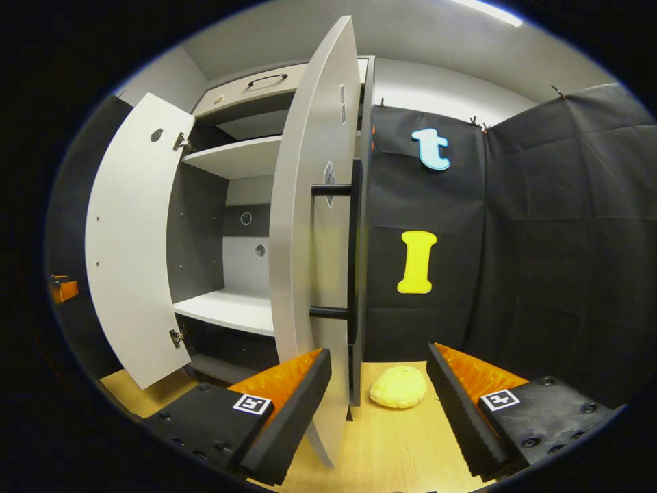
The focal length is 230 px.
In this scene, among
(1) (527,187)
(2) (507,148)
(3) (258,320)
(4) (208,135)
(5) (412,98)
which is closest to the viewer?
(3) (258,320)

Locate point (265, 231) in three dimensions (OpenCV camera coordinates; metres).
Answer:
(-0.204, -0.053, 0.680)

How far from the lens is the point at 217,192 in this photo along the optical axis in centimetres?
67.4

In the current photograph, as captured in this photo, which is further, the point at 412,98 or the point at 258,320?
the point at 412,98

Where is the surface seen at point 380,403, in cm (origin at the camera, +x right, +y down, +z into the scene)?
(12.7, 55.1, 49.9)

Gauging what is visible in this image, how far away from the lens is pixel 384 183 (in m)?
0.990

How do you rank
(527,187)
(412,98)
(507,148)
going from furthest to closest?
(412,98), (507,148), (527,187)

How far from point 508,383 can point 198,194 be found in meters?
0.758

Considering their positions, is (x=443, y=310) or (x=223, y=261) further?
(x=443, y=310)

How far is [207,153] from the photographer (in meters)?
0.453

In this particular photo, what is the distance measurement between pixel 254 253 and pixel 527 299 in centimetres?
107.6

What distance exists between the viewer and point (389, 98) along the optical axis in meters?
1.062

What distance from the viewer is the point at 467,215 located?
0.943 metres

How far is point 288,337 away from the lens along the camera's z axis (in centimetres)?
12.0

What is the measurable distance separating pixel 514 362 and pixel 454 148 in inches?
50.62

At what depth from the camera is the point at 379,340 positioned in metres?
1.008

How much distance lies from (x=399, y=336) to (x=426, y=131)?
1.274 metres

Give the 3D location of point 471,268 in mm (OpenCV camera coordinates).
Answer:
(727, 129, 940)

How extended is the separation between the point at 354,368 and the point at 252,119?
0.811 meters

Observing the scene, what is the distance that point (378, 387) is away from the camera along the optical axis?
53.6 cm

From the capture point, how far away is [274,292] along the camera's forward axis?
119 millimetres

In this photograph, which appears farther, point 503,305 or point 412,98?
point 412,98

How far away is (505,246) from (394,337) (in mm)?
764
